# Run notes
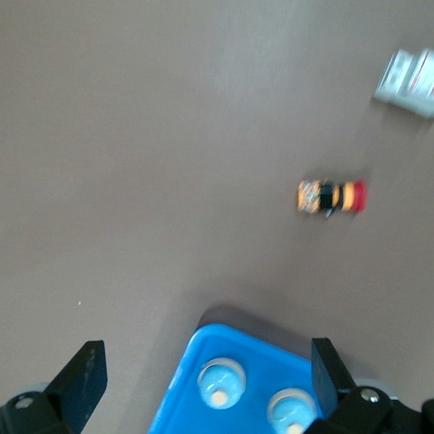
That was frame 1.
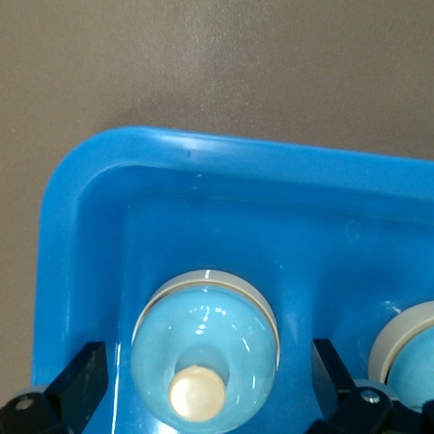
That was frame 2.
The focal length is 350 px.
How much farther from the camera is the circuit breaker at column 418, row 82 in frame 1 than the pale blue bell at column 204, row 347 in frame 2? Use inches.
9.0
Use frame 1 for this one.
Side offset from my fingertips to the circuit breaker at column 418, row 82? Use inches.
right 8.0
